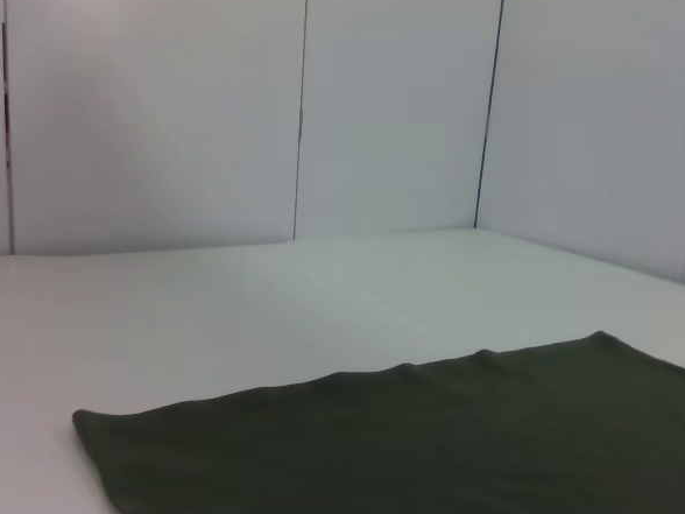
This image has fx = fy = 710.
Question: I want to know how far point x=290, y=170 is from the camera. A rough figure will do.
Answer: ~105 cm

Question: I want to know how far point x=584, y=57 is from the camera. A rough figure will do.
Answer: ~110 cm

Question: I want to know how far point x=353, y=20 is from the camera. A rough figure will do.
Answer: ~105 cm

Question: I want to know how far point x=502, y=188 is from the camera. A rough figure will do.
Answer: ~125 cm

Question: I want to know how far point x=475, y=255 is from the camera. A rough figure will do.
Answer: ~108 cm

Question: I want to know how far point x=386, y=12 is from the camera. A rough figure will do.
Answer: ~108 cm

